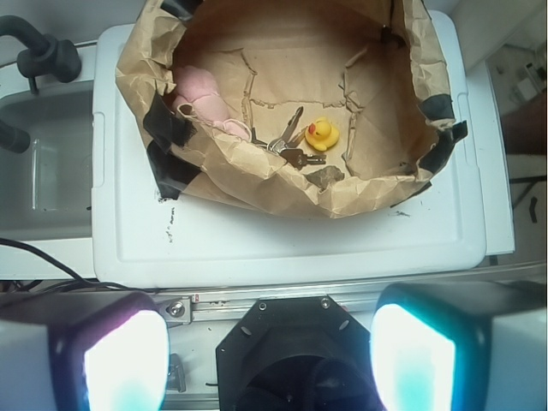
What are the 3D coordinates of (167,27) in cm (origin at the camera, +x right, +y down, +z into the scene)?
(-7.1, -13.9, 20.8)

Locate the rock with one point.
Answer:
(326, 178)

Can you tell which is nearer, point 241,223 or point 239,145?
point 239,145

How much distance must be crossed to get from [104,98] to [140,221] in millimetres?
143

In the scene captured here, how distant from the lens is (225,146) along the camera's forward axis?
0.189m

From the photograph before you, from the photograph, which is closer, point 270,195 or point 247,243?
point 270,195

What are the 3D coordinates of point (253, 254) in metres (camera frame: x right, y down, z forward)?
(-0.007, 0.046, 0.286)

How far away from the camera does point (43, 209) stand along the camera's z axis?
29.7 cm

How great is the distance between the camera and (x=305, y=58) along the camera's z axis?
30.0 centimetres

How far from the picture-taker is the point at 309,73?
0.299 m

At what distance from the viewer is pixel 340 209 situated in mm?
186

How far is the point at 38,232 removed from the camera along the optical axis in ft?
0.966

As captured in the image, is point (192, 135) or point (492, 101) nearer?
point (192, 135)

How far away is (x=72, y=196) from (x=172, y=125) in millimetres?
185

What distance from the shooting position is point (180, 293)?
286 millimetres

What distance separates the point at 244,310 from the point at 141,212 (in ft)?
0.476

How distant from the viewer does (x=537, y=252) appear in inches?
11.64

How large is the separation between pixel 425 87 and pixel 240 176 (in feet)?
0.488
